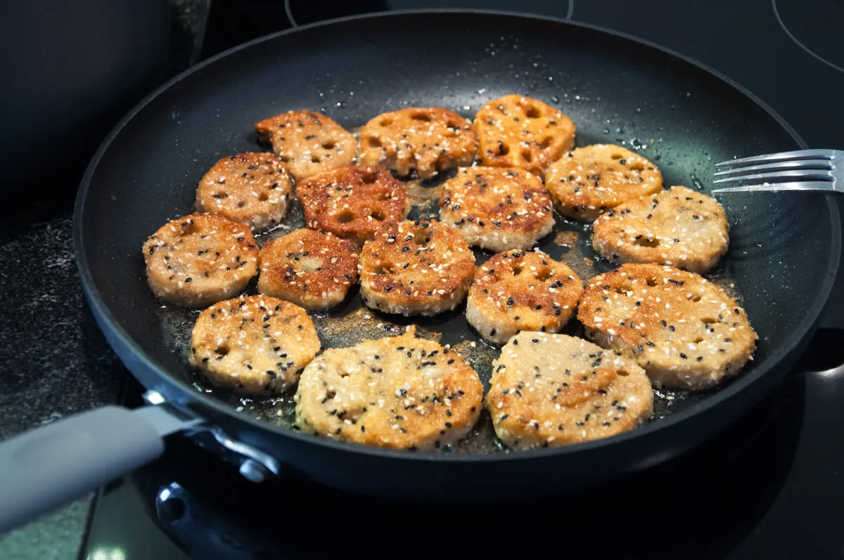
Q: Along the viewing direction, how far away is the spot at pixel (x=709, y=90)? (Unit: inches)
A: ~22.0 inches
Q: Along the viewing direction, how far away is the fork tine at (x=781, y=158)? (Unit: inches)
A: ~19.9 inches
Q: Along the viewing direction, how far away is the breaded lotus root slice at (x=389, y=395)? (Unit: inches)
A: ~17.5 inches
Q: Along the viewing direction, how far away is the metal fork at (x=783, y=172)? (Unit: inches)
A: ~19.6 inches
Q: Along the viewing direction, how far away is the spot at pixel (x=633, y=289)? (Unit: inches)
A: ~19.3 inches
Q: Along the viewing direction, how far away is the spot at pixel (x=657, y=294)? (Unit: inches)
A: ~19.2 inches
